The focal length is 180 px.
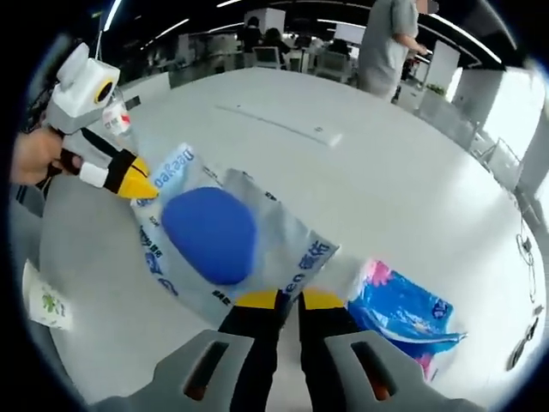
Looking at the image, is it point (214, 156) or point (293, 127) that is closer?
point (214, 156)

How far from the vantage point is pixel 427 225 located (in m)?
0.19

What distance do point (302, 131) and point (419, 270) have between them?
274 mm

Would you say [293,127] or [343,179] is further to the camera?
[293,127]

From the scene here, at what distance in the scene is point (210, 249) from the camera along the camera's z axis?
13.7cm

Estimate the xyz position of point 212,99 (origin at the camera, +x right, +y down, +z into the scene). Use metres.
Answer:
(-0.203, -0.303, 0.400)

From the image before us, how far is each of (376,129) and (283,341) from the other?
42.4 centimetres

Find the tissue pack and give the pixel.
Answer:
(403, 318)

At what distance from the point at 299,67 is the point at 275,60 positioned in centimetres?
82.6

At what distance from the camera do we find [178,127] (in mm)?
292

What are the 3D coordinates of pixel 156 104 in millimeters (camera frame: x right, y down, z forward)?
(-440, -357, 418)

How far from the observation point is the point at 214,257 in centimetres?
13.4

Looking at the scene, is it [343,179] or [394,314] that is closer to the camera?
[394,314]

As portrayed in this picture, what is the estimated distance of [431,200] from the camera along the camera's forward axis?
0.22 meters

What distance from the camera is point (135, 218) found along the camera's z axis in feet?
0.52

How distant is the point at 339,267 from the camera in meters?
0.15

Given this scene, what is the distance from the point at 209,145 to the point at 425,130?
66.3 centimetres

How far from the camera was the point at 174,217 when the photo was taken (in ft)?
0.50
